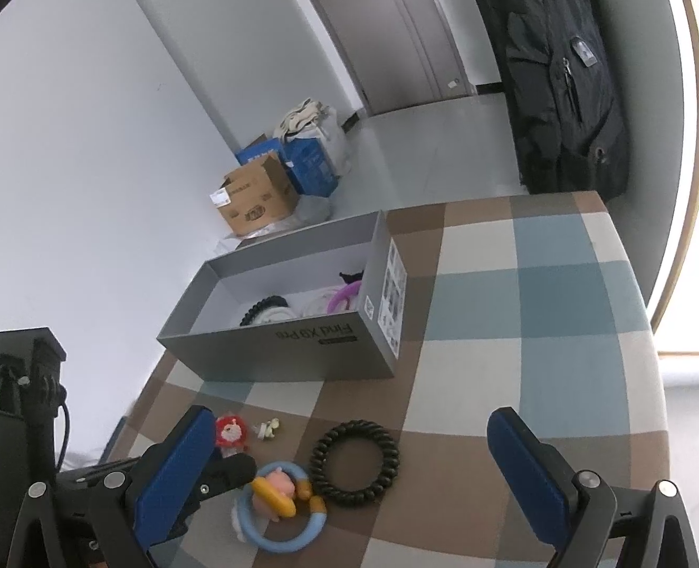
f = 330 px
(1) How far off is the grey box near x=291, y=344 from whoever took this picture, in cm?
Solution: About 19.0 centimetres from the camera.
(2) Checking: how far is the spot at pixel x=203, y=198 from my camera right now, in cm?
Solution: That's 119.7 centimetres.
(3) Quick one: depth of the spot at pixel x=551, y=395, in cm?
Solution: I'd say 14.3 centimetres.
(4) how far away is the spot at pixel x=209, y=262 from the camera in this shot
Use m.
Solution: Looks like 0.298 metres.
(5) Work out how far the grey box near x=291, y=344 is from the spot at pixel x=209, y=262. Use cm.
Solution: About 15.9 centimetres.
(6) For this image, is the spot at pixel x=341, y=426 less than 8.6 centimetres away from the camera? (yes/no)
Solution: No
